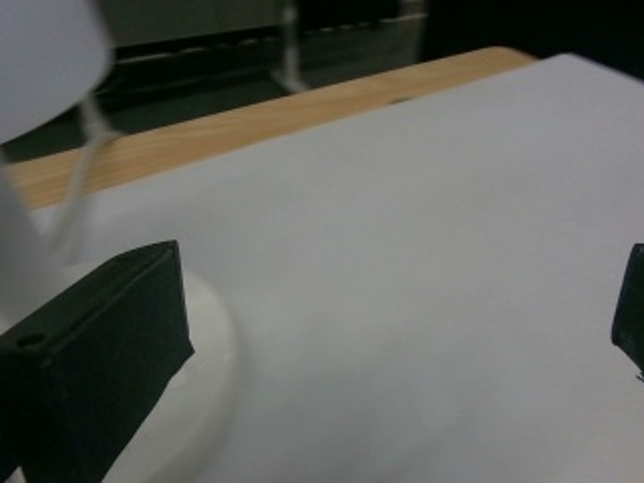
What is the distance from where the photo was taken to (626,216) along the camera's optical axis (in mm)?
295

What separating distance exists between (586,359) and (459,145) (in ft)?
0.667

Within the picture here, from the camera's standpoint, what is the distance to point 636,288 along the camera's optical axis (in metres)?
0.077

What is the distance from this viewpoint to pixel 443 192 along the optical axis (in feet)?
1.019

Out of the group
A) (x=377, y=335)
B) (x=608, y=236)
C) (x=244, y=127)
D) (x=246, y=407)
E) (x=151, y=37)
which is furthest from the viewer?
(x=151, y=37)

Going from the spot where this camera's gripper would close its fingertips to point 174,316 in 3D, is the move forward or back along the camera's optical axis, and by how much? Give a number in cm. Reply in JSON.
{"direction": "back", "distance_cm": 2.5}

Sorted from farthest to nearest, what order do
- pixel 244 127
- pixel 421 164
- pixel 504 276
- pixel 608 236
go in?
pixel 244 127 > pixel 421 164 > pixel 608 236 > pixel 504 276

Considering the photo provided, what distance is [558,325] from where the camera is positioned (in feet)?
0.743

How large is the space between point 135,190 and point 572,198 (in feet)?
1.021

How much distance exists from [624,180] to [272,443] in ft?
1.076

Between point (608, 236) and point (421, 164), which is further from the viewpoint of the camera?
point (421, 164)

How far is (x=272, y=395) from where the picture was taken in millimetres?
198

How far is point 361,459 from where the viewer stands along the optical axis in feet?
0.584

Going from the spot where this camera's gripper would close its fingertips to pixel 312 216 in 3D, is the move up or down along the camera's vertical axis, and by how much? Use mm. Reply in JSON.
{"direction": "up", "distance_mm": 24}

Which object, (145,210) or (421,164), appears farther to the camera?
(421,164)

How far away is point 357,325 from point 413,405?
0.163 feet

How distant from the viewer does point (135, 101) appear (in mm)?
1628

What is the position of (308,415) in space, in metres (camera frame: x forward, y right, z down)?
(0.192, -0.005, 0.076)

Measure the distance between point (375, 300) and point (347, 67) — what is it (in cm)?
182.5

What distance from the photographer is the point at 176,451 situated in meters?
0.155

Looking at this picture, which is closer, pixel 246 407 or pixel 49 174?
pixel 246 407

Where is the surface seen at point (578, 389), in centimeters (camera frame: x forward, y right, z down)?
(20.0, 12.4, 7.1)

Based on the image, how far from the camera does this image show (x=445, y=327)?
22.6 centimetres

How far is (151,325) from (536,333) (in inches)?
8.09

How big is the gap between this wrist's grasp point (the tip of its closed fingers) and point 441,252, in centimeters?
16.4

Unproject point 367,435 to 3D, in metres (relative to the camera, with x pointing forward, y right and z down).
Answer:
(0.185, 0.020, 0.083)

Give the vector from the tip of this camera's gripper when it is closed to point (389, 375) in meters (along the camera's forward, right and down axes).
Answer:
(0.093, 0.013, 0.056)
